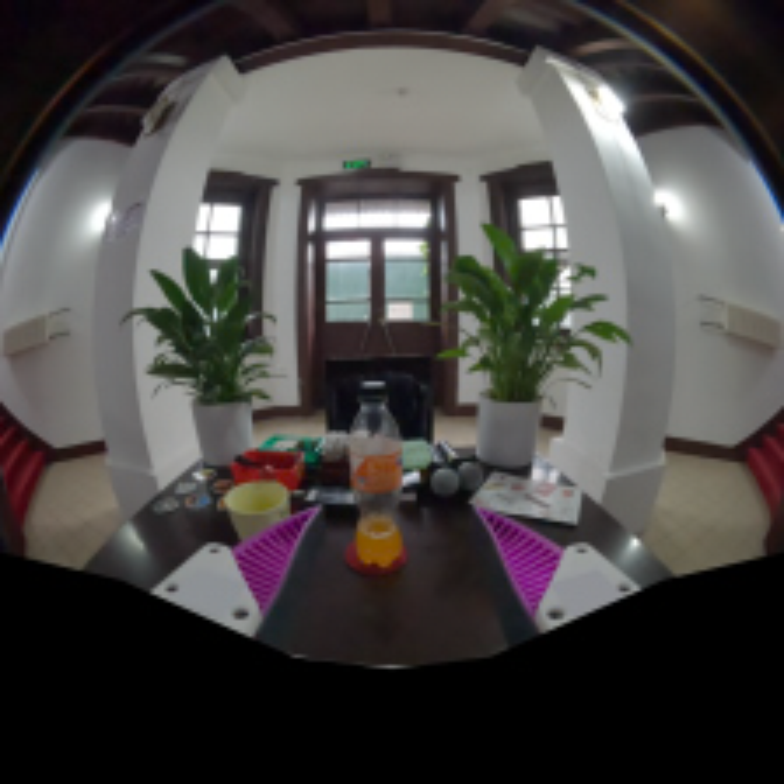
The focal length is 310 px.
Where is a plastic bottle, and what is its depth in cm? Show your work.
Location: (372, 439)
Endpoints: (351, 476), (400, 476)
Apparent span = 400 - 351 = 49 px
True span ≈ 5.5 cm
Distance = focal length * true span / apparent span = 310 * 5.5 / 49 = 34.8 cm
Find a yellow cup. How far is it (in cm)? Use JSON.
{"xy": [250, 516], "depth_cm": 32.8}
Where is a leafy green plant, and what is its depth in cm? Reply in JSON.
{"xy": [523, 348], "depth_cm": 65.2}
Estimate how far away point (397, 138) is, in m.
2.537
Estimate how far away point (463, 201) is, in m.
3.060
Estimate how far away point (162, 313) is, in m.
0.441
